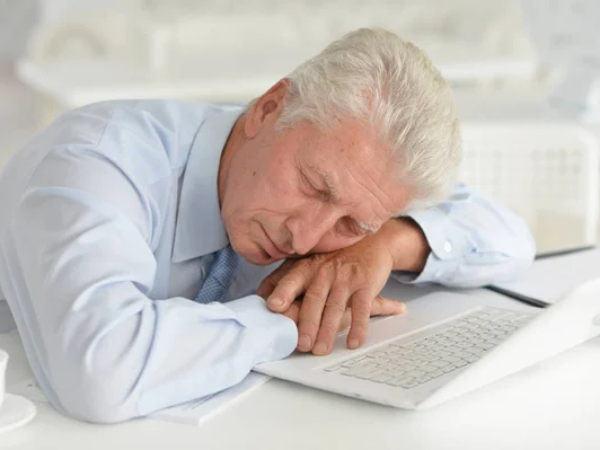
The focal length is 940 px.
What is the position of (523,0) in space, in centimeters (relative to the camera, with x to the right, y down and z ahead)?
(67, -67, 279)

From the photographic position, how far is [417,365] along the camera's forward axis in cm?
119

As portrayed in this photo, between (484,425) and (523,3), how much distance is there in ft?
6.64

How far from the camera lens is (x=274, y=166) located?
1.33 m

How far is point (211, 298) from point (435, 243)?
0.40 m

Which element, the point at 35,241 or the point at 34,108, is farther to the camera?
the point at 34,108

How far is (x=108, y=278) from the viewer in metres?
1.11

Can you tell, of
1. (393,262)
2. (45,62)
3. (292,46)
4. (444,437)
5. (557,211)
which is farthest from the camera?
(292,46)

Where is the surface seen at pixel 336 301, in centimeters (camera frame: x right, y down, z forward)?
(5, 11, 135)

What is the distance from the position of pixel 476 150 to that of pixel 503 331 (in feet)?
3.88

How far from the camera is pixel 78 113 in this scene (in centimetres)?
140

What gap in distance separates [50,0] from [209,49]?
2.30 meters

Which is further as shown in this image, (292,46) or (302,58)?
(292,46)

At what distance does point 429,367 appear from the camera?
1.18 m

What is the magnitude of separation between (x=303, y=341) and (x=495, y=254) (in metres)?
0.52

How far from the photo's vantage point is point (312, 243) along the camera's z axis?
1.34 metres

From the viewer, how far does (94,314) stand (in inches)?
42.4

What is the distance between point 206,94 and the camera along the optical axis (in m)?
3.19

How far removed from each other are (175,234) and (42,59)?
322 cm

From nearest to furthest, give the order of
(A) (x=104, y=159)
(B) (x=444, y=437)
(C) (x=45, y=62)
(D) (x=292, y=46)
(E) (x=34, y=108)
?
(B) (x=444, y=437) → (A) (x=104, y=159) → (C) (x=45, y=62) → (D) (x=292, y=46) → (E) (x=34, y=108)

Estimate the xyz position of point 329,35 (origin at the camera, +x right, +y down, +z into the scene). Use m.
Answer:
(0.17, -1.05, 5.21)

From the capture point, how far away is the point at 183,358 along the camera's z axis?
1119mm

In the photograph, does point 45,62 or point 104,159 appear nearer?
point 104,159
